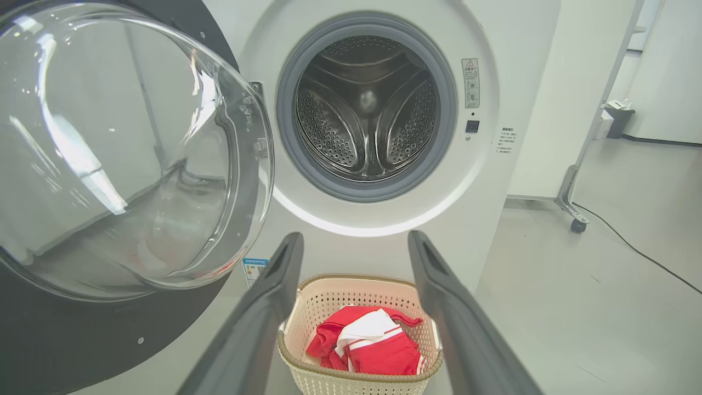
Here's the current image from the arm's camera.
Which direction should the grey rubber seal near 362,23 be pushed, away from the camera or toward the camera, so it ends up the same distance from the lens as the caster near 576,225?
a. toward the camera b. away from the camera
Answer:
b.
Treating the picture as a map oriented with north at the top, which is further south: the caster near 576,225 or the grey rubber seal near 362,23?
a. the grey rubber seal b. the caster
Answer:
b.
Suppose the caster near 576,225 and the grey rubber seal near 362,23 were aligned directly in front of the lens, one behind the other. Which would be hidden, the caster near 576,225 or the grey rubber seal near 362,23?
a. the caster b. the grey rubber seal
Answer:
a.
